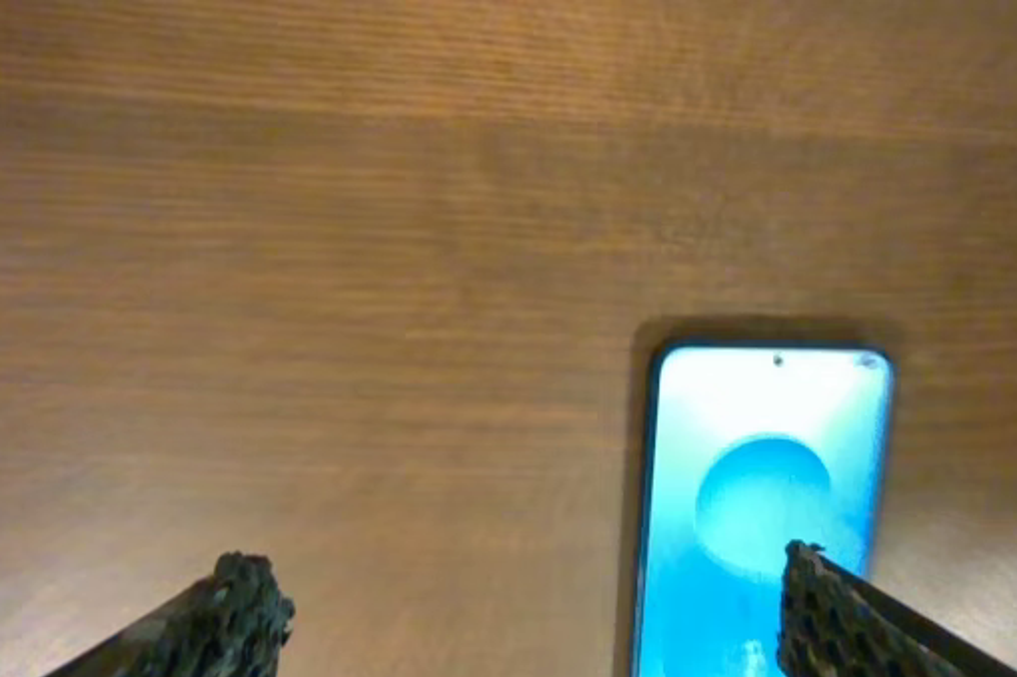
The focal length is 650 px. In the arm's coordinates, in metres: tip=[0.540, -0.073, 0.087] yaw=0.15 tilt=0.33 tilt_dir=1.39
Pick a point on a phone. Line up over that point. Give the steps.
Phone: pixel (766, 422)
Spot straight below the gripper: (495, 429)
Offset right in the picture ≈ 0.077 m
Offset up in the picture ≈ 0.002 m
Picture right, in the arm's axes = (cos(yaw), sin(yaw)) = (cos(0.15), sin(0.15)) = (0.989, 0.149)
Picture up, in the arm's axes = (-sin(yaw), cos(yaw)) = (-0.149, 0.989)
Move = offset right * picture right + offset up * picture up = 0.077 * (0.989, 0.149) + 0.002 * (-0.149, 0.989) = (0.076, 0.013) m
New position = tip + move = (0.540, -0.073) + (0.076, 0.013) = (0.616, -0.060) m
Length of the move = sqrt(0.076^2 + 0.013^2) = 0.077 m
Lined up before moving (within 0.02 m)? 0.077 >= 0.02, so no
